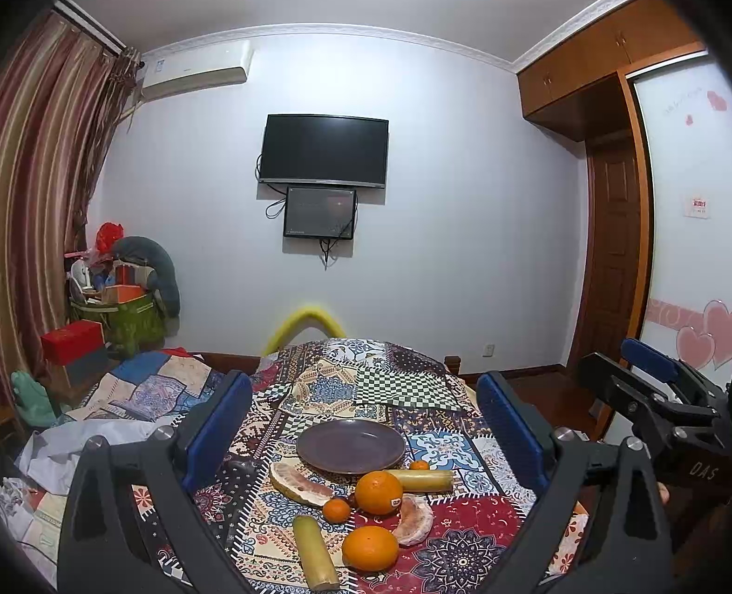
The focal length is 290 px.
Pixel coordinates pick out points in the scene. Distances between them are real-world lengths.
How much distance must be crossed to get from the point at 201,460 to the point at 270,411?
0.550 metres

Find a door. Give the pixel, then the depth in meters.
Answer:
(612, 273), 1.524 meters

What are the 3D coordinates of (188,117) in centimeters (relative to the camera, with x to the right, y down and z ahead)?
(-117.5, -118.0, 134.6)

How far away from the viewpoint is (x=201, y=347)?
5.377 ft

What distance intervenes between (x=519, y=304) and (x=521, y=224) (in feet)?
1.893

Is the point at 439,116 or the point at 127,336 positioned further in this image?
the point at 439,116

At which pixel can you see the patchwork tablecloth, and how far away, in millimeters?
(402, 394), 721 millimeters

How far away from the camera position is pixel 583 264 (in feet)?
6.052

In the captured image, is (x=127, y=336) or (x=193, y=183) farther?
(x=193, y=183)

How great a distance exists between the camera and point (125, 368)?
76.0 centimetres

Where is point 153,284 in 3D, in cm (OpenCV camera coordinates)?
(-126.8, -7.1, 136.8)

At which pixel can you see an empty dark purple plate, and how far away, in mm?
(351, 446), 477 mm

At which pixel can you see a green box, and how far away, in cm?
(127, 319), 114.4 cm

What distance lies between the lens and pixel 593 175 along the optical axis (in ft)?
5.261

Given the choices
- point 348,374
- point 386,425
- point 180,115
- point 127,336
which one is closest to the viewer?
point 386,425

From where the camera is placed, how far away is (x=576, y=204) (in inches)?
70.94

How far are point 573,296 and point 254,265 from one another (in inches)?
95.70

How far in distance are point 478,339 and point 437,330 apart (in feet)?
1.117

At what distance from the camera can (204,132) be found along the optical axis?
1.389 meters

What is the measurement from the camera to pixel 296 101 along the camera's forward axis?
1.434m

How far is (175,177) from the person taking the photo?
1.416 meters
